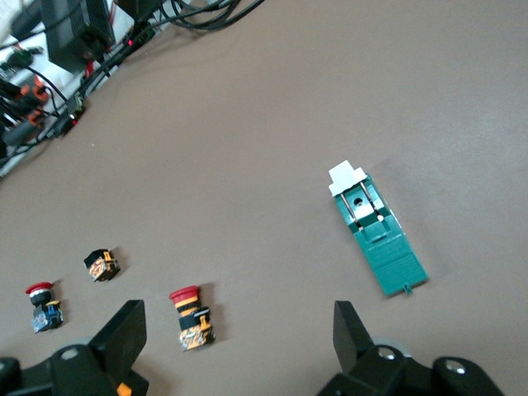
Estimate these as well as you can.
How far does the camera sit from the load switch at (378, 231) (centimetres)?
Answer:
31.3 centimetres
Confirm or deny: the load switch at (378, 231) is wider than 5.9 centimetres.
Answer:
No
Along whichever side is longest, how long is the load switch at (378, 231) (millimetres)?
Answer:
141 millimetres
